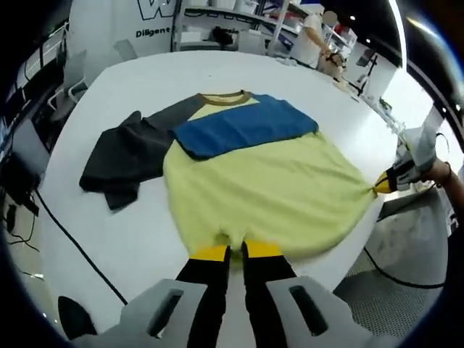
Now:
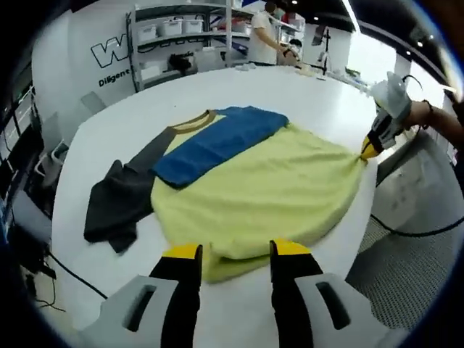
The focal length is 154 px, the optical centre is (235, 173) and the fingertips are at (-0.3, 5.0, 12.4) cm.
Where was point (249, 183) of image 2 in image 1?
[268, 177]
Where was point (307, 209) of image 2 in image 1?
[316, 220]
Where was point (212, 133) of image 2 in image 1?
[242, 115]
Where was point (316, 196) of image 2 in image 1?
[326, 210]
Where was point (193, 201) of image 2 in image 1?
[207, 177]
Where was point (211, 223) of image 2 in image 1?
[221, 206]
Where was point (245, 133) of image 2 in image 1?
[275, 125]
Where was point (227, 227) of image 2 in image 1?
[236, 215]
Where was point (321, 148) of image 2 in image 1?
[341, 166]
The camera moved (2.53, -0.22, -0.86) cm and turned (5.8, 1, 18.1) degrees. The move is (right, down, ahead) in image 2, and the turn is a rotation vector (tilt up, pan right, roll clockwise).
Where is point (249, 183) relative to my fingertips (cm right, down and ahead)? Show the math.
Match in image 1: (268, 177)
Lens distortion: small
Without the rotation = (268, 177) rotated by (-5.8, -1, -18.1) degrees = (267, 182)
Shift in x = 267 - 249 = 18 px
Pixels from centre = 267 - 235 = 32 px
Depth = (focal length · move right - pixels from centre · move ahead) / shift = (154 · 2.53 - 32 · (-0.86)) / 18 = (389.62 - (-27.52)) / 18 = 417.14 / 18 = 23.2 cm
Right of the camera = (x - centre x) · depth / focal length = (249 - 235) · 23.2 / 154 = 2.1 cm
Down from the camera = (y - centre y) · depth / focal length = (183 - 173) · 23.2 / 154 = 1.5 cm
Offset = (right, down, depth) - fingertips = (2.1, 1.5, 23.2) - (-0.3, 5.0, 12.4) = (2.4, -3.5, 10.8) cm
Between the fingers? no
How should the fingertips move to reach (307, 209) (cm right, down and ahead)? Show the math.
Match in image 1: (316, 220)
Lens distortion: too large to triangulate
Depth ≈ 19.0 cm
Right of the camera ≈ 9.8 cm
Down from the camera ≈ 4.8 cm
Offset = (right, down, depth) - fingertips = (9.8, 4.8, 19.0) - (-0.3, 5.0, 12.4) = (10.1, -0.2, 6.6) cm
Between the fingers? no
